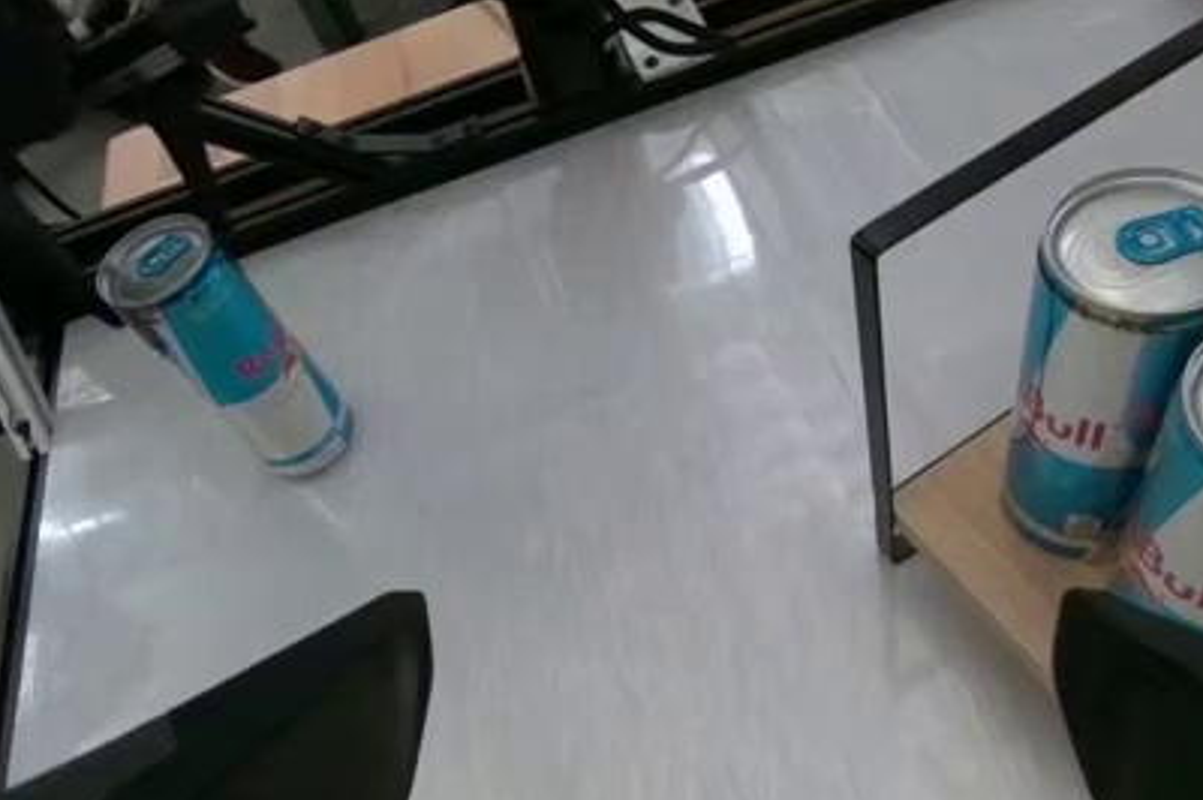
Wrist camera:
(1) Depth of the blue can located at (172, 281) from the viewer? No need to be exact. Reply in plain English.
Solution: The blue can located at (172, 281) sits about 40 cm away.
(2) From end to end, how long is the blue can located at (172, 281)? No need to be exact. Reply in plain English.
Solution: Best guess, 14 cm.
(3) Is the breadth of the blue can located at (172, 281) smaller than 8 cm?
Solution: Yes.
